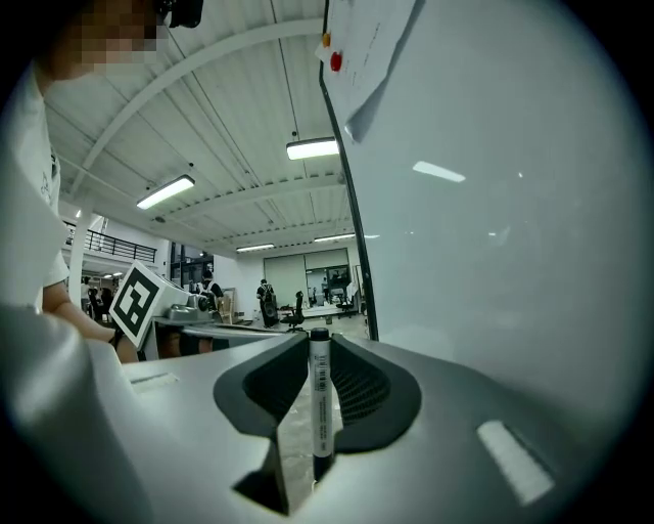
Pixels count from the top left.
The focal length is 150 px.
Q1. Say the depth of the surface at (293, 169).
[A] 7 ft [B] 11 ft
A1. A

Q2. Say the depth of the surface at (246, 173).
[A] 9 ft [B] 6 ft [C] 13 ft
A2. B

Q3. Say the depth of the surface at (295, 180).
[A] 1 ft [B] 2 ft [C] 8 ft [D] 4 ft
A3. C

